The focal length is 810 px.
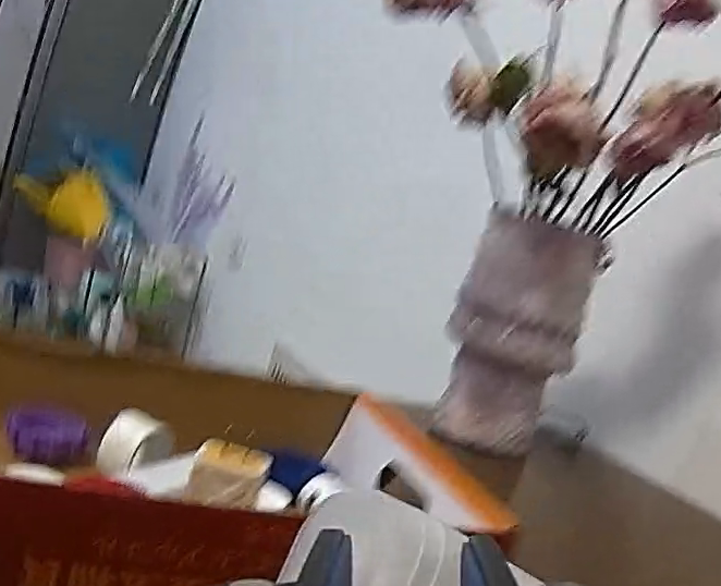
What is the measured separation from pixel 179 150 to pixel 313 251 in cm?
126.8

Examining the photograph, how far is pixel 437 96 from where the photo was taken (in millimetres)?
1434

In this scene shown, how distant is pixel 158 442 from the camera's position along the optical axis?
47.2 centimetres

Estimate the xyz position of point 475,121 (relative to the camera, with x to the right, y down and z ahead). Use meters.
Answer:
(0.115, -0.176, 0.812)

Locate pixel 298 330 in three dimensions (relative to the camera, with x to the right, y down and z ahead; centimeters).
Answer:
(-13.1, 7.9, 172.7)

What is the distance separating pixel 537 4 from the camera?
121.8 cm

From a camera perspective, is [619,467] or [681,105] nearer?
[681,105]

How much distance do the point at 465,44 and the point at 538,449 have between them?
2.648 feet

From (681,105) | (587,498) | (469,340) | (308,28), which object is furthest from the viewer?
(308,28)

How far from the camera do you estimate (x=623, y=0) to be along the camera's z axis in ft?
3.402

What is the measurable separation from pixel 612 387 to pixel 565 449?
0.109 m

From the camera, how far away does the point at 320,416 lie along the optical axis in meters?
0.584

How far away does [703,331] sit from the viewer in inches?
33.23

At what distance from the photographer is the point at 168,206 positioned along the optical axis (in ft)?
9.010

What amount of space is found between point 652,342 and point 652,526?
282 millimetres

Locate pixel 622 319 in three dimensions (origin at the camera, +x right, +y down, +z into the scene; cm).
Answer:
(31.8, 3.0, 95.5)

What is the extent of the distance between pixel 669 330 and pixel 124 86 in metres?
2.640

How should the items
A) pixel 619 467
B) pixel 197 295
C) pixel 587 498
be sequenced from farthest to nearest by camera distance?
pixel 197 295 > pixel 619 467 > pixel 587 498

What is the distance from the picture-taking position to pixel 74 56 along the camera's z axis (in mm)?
2910

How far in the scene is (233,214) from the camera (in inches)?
86.76

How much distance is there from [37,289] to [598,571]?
268.9 centimetres

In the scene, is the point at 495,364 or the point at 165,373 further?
the point at 495,364

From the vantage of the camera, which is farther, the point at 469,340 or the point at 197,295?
the point at 197,295
